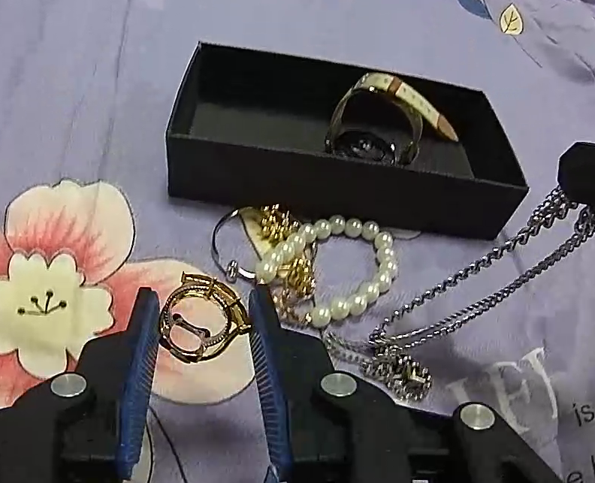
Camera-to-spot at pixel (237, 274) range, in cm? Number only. 21.7
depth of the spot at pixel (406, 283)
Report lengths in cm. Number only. 23.3
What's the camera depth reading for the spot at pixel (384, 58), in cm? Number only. 36.4
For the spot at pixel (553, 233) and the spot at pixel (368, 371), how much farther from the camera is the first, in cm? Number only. 7.2
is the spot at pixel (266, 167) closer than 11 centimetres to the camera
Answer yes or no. No.
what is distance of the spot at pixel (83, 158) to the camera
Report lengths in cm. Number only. 23.4
